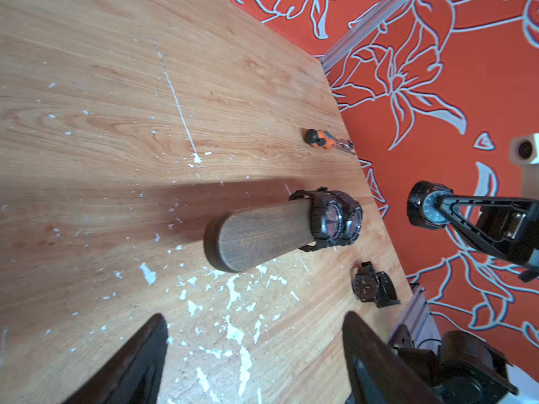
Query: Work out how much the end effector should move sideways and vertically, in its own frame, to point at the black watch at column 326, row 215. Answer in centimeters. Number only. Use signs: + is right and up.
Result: (8.3, -4.5)
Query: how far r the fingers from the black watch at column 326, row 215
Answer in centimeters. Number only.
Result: 18.1
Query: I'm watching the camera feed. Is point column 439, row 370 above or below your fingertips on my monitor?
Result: below
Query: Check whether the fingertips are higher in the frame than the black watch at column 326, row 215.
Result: no
